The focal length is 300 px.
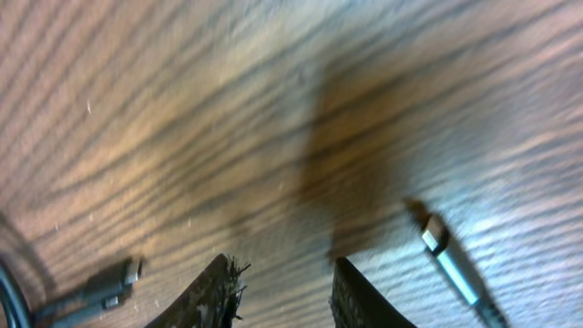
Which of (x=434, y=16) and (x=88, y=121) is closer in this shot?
(x=434, y=16)

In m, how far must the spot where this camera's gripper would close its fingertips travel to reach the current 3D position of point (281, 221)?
0.02

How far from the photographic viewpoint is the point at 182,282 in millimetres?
124

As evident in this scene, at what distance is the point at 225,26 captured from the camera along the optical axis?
3.47 inches

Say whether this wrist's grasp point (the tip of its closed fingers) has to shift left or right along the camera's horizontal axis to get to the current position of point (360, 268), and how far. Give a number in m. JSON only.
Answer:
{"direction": "right", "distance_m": 0.025}

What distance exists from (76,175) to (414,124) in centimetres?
12.8

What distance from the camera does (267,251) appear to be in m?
0.11

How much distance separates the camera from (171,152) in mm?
106

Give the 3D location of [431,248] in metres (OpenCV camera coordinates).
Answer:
(0.046, 0.028, 0.095)

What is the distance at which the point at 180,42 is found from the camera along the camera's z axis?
0.09 metres

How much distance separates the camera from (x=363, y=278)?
7.6 cm

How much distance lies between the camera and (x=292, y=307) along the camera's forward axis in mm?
115

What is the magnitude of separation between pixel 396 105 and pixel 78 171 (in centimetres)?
12.2

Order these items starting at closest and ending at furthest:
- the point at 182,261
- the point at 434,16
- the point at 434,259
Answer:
the point at 434,16, the point at 434,259, the point at 182,261

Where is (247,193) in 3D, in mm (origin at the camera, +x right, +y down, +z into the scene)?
(-15, 11, 104)

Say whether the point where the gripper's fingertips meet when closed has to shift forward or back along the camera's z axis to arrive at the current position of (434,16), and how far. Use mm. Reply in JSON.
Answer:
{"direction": "back", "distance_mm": 19}

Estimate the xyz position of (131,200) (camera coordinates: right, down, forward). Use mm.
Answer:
(-62, 15, 117)

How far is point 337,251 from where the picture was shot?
0.10m

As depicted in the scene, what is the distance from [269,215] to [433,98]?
0.06 m

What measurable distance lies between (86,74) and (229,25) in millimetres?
57

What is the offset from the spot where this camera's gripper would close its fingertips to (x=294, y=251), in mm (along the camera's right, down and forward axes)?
(2, -3, 12)

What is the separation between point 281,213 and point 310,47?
0.06 meters

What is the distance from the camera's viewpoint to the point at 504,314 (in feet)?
0.32

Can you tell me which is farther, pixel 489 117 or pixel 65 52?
pixel 65 52

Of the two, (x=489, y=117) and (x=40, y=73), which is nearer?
(x=489, y=117)

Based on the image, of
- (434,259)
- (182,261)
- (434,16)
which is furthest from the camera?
(182,261)

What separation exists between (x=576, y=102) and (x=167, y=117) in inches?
4.65
